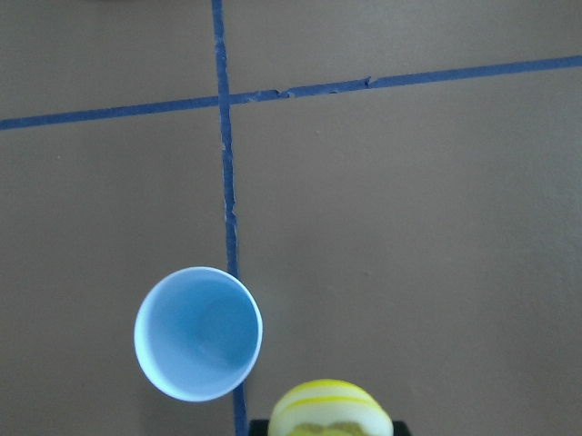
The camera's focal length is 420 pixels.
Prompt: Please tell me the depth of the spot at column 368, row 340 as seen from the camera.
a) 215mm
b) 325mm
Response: b

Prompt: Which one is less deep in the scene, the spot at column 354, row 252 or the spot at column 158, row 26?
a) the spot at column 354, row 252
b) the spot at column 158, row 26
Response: a

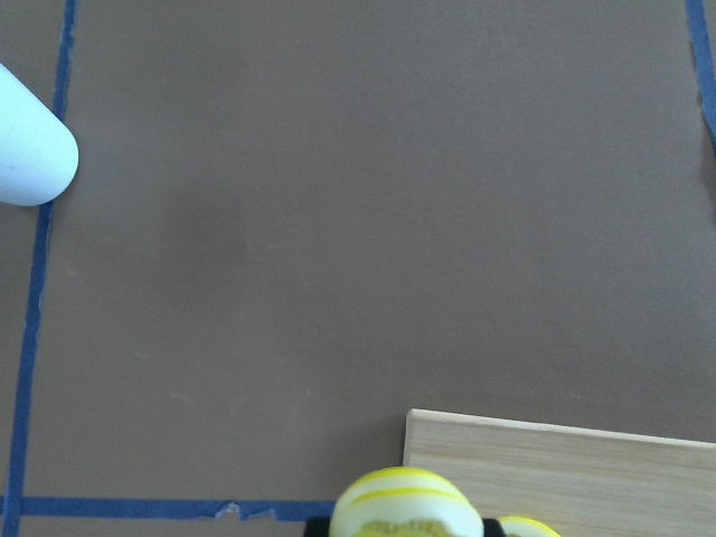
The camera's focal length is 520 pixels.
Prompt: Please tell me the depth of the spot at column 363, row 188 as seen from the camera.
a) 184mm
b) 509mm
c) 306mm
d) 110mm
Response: c

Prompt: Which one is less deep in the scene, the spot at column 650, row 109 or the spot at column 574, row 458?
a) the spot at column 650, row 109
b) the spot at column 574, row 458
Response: b

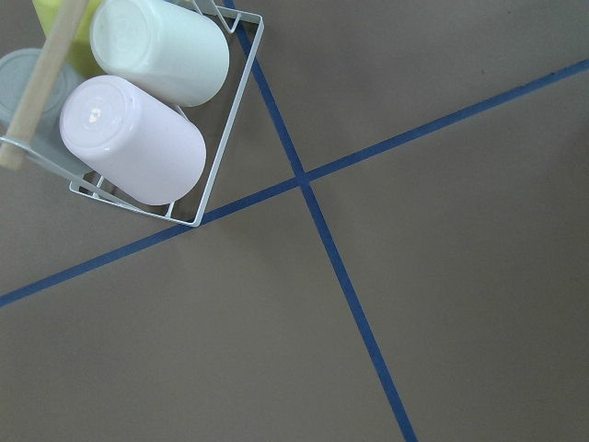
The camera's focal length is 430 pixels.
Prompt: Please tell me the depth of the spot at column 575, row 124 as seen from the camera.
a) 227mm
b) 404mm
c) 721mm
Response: b

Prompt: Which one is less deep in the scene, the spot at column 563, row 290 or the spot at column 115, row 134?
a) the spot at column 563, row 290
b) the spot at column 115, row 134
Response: b

